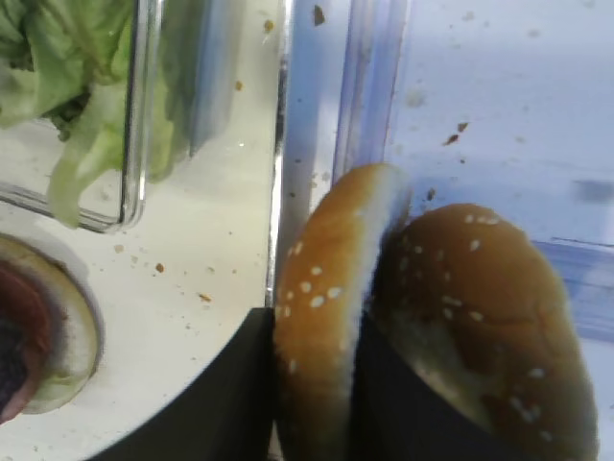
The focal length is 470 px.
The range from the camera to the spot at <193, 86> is 0.165 metres.
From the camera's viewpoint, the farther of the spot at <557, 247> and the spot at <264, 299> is the spot at <264, 299>.
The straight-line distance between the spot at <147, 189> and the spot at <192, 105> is 0.043 metres.
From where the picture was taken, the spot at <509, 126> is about 0.154 metres away.
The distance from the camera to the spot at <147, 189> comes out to 0.189 metres.
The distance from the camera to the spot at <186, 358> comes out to 0.217 metres.
